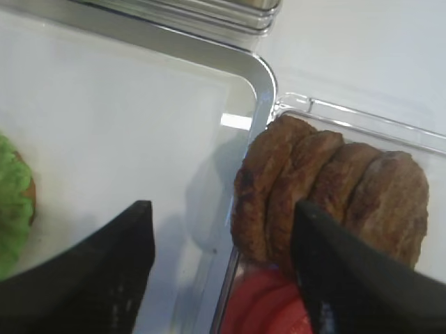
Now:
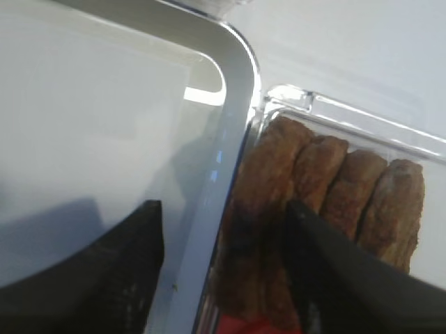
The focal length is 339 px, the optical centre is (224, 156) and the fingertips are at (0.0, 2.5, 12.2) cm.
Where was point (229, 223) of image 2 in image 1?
[238, 180]
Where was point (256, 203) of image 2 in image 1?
[257, 166]
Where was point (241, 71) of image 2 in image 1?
[265, 87]
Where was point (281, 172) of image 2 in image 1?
[277, 147]
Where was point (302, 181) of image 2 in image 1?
[298, 158]
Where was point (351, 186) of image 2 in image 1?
[340, 164]
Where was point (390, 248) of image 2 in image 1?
[375, 213]
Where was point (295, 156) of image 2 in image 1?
[295, 142]
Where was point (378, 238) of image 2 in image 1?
[364, 205]
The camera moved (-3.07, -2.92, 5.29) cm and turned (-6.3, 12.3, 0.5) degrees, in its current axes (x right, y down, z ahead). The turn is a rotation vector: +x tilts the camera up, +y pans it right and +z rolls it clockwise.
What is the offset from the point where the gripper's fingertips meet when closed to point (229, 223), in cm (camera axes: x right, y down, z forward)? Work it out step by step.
Match in image 1: (238, 180)
Lens distortion: small
With the camera's turn undone = (238, 180) rotated by (6.3, -12.3, -0.5) degrees = (165, 143)
Disparity in y = 143 - 223 = -80 px
Pixels from centre = 143 - 156 = -13 px
Depth = (focal length * move down - pixels from centre * move ahead) / disparity = (339 * (-2.92) - (-13) * 5.29) / (-80) = (-989.88 - (-68.77)) / (-80) = -921.11 / (-80) = 11.5 cm
Right of the camera = (x - centre x) * depth / focal length = (229 - 224) * 11.5 / 339 = 0.2 cm
Down from the camera = (y - centre y) * depth / focal length = (223 - 156) * 11.5 / 339 = 2.3 cm
Offset = (right, down, depth) - fingertips = (0.2, 2.3, 11.5) - (0.0, 2.5, 12.2) = (0.2, -0.2, -0.7) cm
If I closed now, would that point be between the fingertips? yes
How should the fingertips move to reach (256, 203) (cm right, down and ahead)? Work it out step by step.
Match in image 1: (257, 166)
Lens distortion: small
With the camera's turn undone = (257, 166) rotated by (6.3, -12.3, -0.5) degrees = (184, 129)
Disparity in y = 129 - 203 = -74 px
Pixels from centre = 129 - 156 = -27 px
Depth = (focal length * move down - pixels from centre * move ahead) / disparity = (339 * (-2.92) - (-27) * 5.29) / (-74) = (-989.88 - (-142.83)) / (-74) = -847.05 / (-74) = 11.4 cm
Right of the camera = (x - centre x) * depth / focal length = (256 - 224) * 11.4 / 339 = 1.1 cm
Down from the camera = (y - centre y) * depth / focal length = (203 - 156) * 11.4 / 339 = 1.6 cm
Offset = (right, down, depth) - fingertips = (1.1, 1.6, 11.4) - (0.0, 2.5, 12.2) = (1.1, -0.9, -0.8) cm
If I closed now, would that point be between the fingertips? maybe
